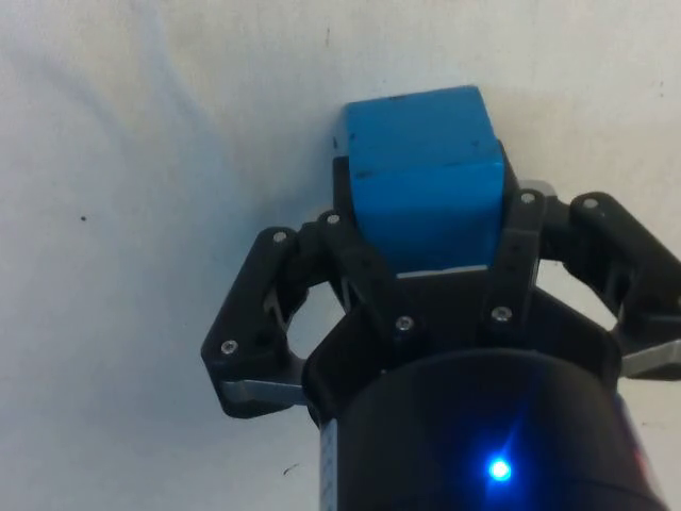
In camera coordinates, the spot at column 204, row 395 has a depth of 0.364 m.
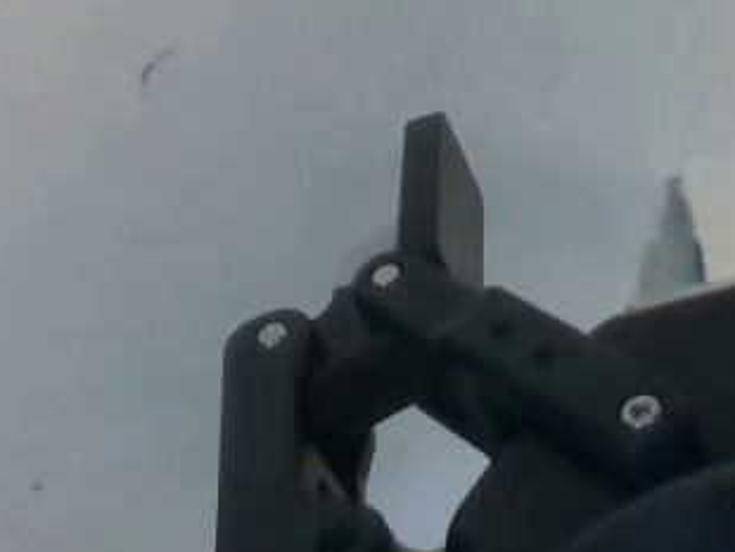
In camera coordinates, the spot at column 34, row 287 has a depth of 0.494 m.
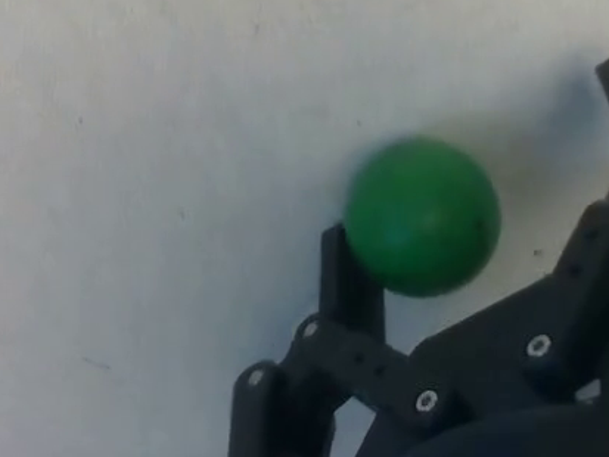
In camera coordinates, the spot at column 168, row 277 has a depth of 0.285 m.
